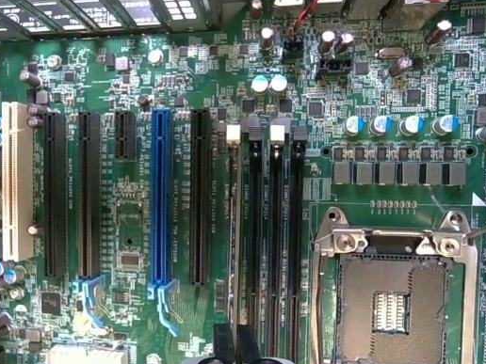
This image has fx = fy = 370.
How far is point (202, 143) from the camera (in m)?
0.186
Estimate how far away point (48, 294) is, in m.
0.212
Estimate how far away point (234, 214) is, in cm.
19.1
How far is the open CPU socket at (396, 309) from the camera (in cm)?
17.5
